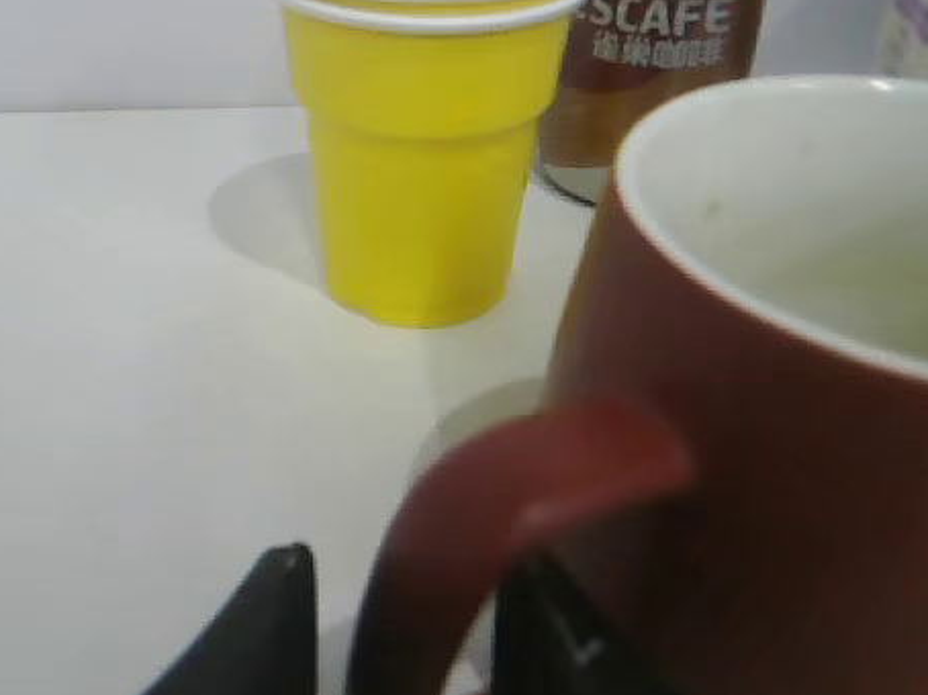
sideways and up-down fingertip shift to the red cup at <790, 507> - 39 millimeters right, 24 millimeters up
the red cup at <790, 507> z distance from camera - 102 millimeters
